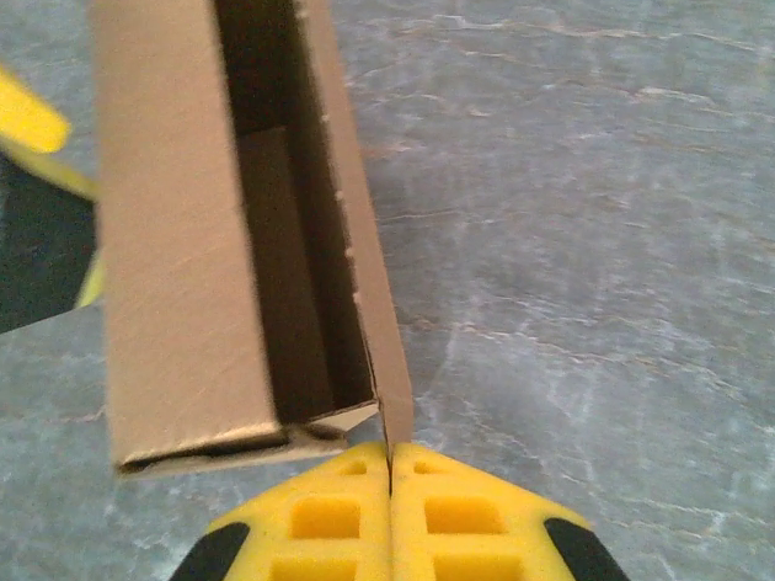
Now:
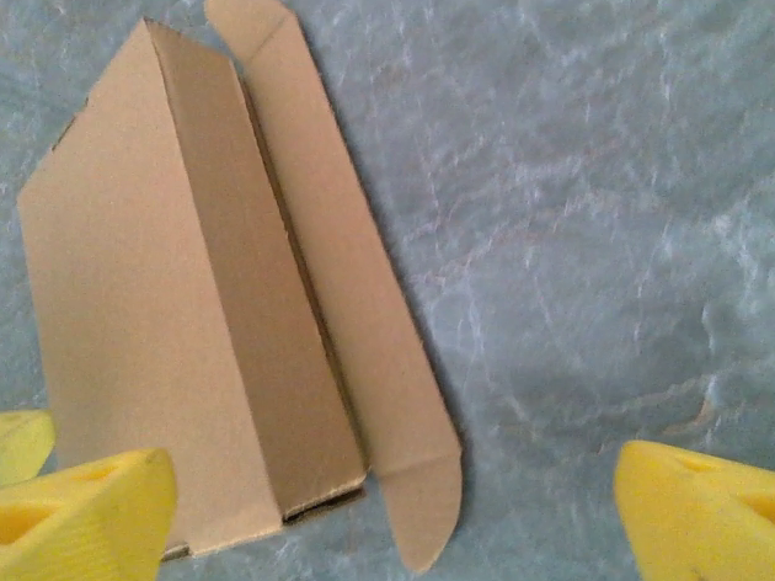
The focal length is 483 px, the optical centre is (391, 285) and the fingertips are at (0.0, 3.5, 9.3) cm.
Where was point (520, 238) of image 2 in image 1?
[645, 367]
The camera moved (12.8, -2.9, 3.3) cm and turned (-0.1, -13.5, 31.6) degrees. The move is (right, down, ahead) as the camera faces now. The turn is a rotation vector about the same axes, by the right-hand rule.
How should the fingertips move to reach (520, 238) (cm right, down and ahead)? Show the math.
In image 1: (645, 367)
Lens distortion: small
Corrected for the turn = (645, 367) rotated by (0.1, 13.5, -31.6) degrees = (816, 175)
Shift in x = 816 - 520 = 296 px
Pixels from centre = 816 - 391 = 425 px
Depth = (focal length * move right - pixels from centre * move ahead) / shift = (483 * 12.8 - 425 * 3.3) / 296 = (6182.4 - 1402.5) / 296 = 4779.9 / 296 = 16.1 cm
Right of the camera = (x - centre x) * depth / focal length = (520 - 391) * 16.1 / 483 = 4.3 cm
Down from the camera = (y - centre y) * depth / focal length = (238 - 285) * 16.1 / 483 = -1.6 cm
From the fingertips = (right, down, depth) - fingertips = (4.3, -1.6, 16.1) - (0.0, 3.5, 9.3) = (4.3, -5.1, 6.8) cm
Between the fingers? no
